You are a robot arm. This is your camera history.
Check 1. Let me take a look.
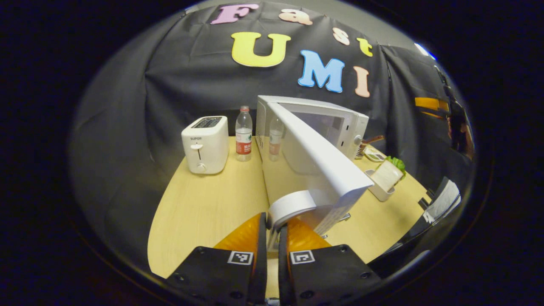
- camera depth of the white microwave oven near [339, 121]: 523 mm
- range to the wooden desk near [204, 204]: 326 mm
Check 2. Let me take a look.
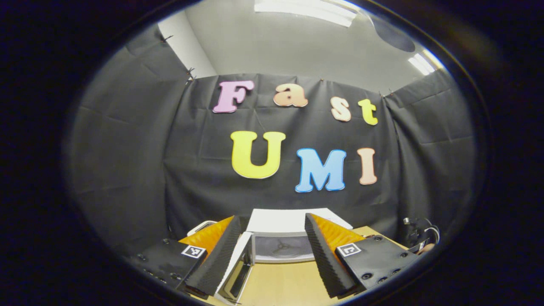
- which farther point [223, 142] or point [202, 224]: point [223, 142]
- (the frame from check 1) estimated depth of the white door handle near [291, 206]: 113 mm
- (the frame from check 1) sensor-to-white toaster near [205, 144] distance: 373 mm
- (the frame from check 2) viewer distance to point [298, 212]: 641 mm
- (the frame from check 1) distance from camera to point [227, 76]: 564 mm
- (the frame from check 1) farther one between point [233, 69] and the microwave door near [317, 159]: point [233, 69]
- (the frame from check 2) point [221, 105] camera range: 889 mm
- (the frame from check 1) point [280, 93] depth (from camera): 700 mm
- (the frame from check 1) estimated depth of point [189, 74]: 485 mm
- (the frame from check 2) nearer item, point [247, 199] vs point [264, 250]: point [264, 250]
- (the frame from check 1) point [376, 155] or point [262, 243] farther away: point [376, 155]
